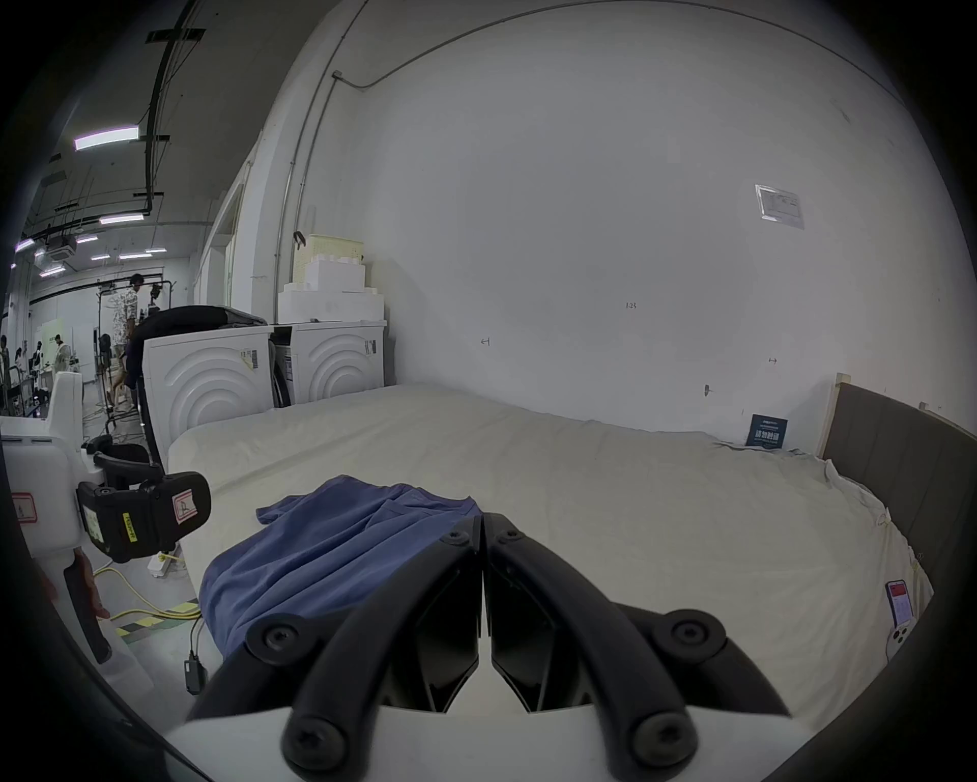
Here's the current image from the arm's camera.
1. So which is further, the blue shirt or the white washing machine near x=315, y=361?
The white washing machine.
